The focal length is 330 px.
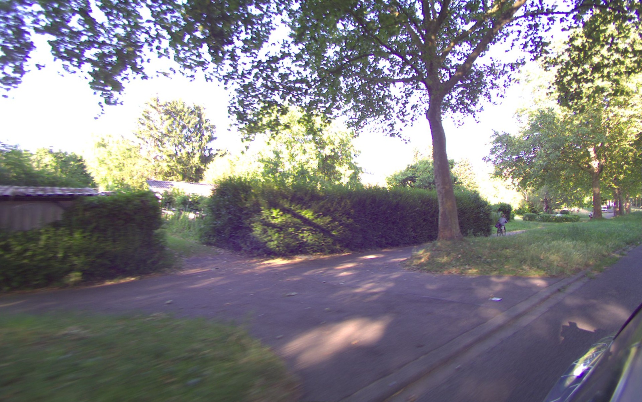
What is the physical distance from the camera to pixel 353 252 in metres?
13.4

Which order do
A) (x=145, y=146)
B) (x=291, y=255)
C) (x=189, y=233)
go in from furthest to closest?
(x=145, y=146)
(x=189, y=233)
(x=291, y=255)

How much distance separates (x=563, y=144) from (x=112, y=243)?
32869 mm

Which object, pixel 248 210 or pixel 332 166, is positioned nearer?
pixel 248 210

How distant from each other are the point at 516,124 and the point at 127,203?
3916 cm

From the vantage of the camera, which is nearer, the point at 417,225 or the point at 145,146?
the point at 417,225

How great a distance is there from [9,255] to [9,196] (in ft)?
4.61

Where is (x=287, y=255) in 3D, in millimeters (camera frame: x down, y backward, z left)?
(2033, -12096, 1057)

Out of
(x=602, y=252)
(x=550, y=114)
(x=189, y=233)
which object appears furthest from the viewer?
(x=550, y=114)

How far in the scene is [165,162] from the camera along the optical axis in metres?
53.1

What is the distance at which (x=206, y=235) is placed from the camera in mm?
14909

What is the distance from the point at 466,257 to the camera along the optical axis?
28.7ft

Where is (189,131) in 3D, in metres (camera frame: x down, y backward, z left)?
(-11.53, -61.02, 23.46)

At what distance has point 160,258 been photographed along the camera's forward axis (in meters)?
10.3

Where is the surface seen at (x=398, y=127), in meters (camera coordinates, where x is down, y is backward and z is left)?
(-3.12, -15.53, -3.80)

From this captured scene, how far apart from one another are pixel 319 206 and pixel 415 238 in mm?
6950

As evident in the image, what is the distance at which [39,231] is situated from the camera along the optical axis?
811cm

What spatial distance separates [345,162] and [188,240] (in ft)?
132

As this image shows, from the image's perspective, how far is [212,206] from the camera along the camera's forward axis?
14381 mm

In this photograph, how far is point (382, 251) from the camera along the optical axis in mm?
13746

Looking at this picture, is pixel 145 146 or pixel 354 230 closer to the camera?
pixel 354 230

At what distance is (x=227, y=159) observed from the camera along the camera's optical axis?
5274cm

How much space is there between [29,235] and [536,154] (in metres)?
35.1
